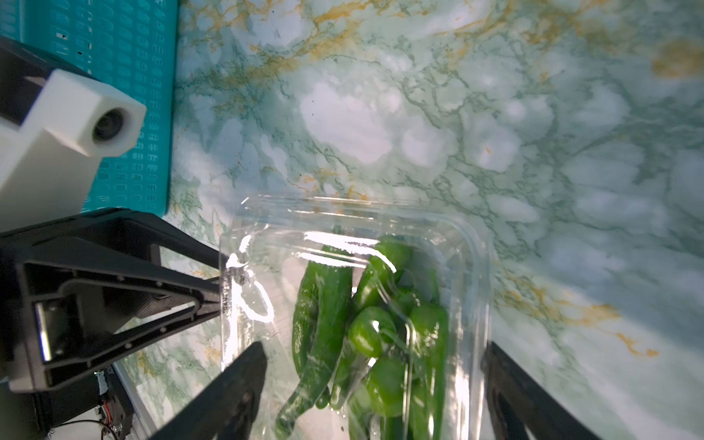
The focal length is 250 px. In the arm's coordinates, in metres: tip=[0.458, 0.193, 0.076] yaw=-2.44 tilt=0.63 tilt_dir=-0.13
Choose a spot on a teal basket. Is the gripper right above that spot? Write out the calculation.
Teal basket: pixel (116, 37)
Where the gripper would land: (384, 333)
Gap right in the image ≈ -0.267 m
Gap up in the image ≈ 0.200 m
Image right, in the arm's axes = (cos(yaw), sin(yaw)) = (cos(-2.44), sin(-2.44)) = (-0.764, -0.645)
Image up, in the arm's axes = (-sin(yaw), cos(yaw)) = (0.645, -0.764)
Move = gap right × image right + gap up × image up = -0.267 × (-0.764, -0.645) + 0.200 × (0.645, -0.764) = (0.333, 0.019) m
Target = tip + move = (0.458, 0.193) + (0.333, 0.019) = (0.791, 0.212) m
Length of the move = √(0.333² + 0.019²) = 0.334 m
Lined up (within 0.02 m)? 0.334 ≥ 0.02, so no
